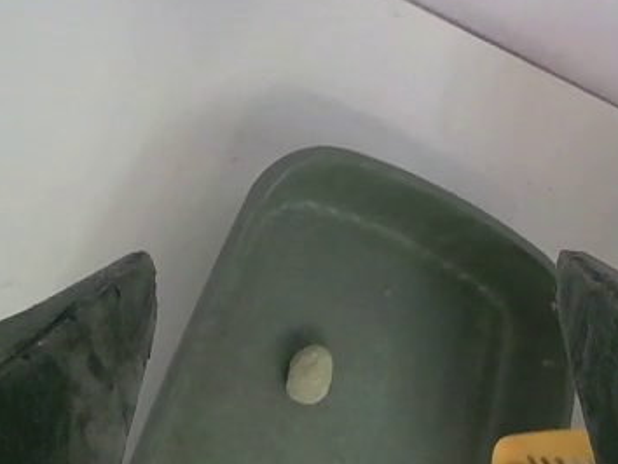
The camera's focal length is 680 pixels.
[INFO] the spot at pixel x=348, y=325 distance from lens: 47cm
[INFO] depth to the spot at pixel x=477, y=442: 48cm
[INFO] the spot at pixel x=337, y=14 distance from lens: 52cm
